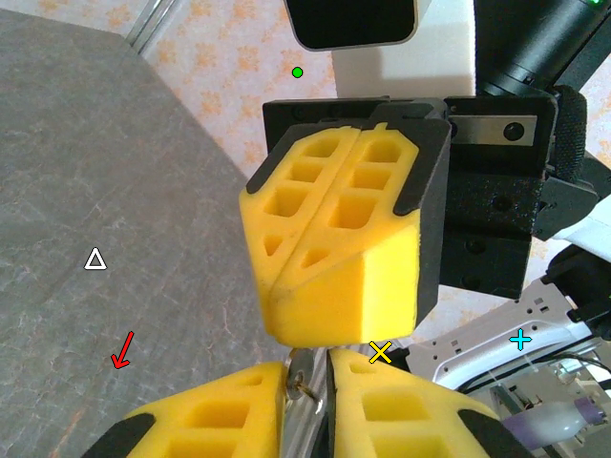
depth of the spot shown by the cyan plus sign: 0.402 m
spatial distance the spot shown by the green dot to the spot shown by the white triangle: 0.514 m
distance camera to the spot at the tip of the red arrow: 0.360 m
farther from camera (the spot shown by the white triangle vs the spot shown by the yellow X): The spot shown by the yellow X
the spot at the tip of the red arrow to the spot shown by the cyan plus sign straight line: 0.417 m
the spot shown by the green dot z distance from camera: 0.731 m
